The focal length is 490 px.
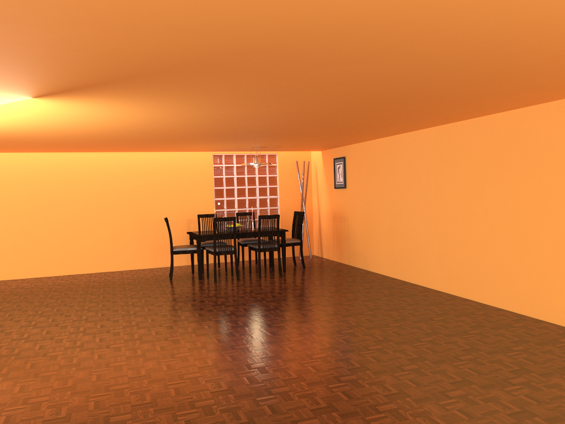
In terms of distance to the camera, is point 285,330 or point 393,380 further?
point 285,330

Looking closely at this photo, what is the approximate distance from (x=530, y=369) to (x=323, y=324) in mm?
1585

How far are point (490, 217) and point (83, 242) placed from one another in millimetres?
5453

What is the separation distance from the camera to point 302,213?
6.91 metres

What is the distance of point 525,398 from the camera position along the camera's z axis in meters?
2.50

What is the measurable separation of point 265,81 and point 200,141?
3.17 metres

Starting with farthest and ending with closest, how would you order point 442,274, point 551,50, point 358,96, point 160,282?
point 160,282
point 442,274
point 358,96
point 551,50

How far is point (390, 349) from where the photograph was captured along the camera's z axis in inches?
131

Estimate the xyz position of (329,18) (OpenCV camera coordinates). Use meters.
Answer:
(0.17, -0.69, 1.76)

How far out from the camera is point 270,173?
800cm

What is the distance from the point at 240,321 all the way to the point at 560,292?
2.54 metres

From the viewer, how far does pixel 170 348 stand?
11.5 feet

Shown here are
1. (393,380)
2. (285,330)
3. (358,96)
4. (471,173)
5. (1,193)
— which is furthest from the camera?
(1,193)

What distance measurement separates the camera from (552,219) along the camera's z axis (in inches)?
149

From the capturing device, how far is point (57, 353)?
3.49m

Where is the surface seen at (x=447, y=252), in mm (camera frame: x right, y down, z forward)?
(1681, 407, 4978)

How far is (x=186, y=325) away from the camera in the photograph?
412 cm

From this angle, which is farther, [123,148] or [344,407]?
[123,148]

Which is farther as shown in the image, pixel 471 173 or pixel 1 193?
pixel 1 193

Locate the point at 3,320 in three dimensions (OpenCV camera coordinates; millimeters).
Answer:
(-2561, 995, 4492)

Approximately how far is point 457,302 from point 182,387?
2.87 meters

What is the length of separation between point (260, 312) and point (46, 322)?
191 centimetres

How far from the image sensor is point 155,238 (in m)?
7.40
